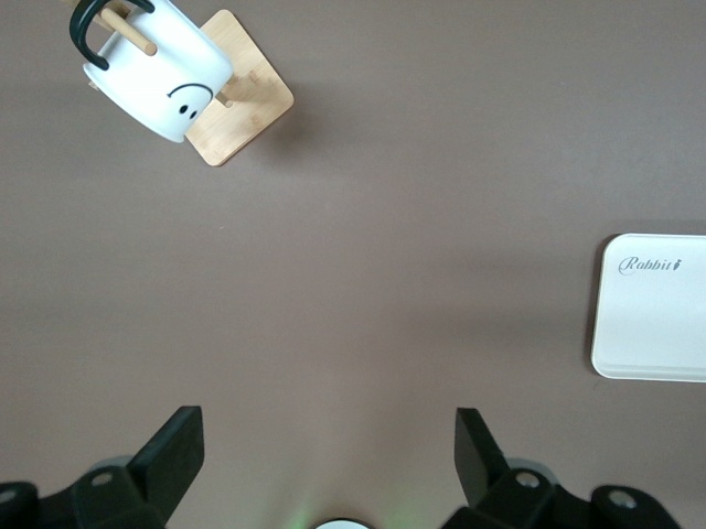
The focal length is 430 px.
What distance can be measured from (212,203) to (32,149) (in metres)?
0.29

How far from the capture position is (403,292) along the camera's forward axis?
65.3 cm

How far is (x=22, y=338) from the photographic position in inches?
27.48

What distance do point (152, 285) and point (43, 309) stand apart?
191mm

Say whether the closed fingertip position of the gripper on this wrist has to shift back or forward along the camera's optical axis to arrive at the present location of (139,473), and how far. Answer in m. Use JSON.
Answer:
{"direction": "back", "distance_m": 0.050}

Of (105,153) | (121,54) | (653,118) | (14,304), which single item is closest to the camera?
(121,54)

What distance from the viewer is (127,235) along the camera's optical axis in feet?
2.17

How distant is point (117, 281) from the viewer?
674 millimetres

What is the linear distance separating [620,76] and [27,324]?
3.219ft

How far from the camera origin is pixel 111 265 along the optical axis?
26.41 inches

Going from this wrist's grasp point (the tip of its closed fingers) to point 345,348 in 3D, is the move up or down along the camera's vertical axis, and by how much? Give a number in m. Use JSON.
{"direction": "down", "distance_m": 0.063}

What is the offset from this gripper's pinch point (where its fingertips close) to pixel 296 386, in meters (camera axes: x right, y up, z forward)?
(-0.086, -0.126, 0.521)

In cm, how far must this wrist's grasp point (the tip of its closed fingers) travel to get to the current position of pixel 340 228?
49.4

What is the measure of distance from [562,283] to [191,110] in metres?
0.55

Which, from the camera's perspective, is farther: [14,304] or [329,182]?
[14,304]

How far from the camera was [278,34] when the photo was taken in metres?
0.60

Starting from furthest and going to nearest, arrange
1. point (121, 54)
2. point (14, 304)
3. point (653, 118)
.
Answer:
point (14, 304), point (653, 118), point (121, 54)

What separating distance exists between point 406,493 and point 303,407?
0.22m

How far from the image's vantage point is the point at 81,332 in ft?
2.27

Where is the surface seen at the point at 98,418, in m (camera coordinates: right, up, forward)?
(-0.434, -0.251, 0.713)

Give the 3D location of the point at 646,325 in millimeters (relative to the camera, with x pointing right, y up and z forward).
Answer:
(436, -85, 637)

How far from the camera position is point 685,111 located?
1.942 ft

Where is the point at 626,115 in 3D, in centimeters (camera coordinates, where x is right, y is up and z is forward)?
(38.0, 21.7, 59.7)

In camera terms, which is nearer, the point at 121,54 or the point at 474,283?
the point at 121,54

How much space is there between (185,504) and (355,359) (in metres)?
0.40

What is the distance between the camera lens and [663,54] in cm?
58.2
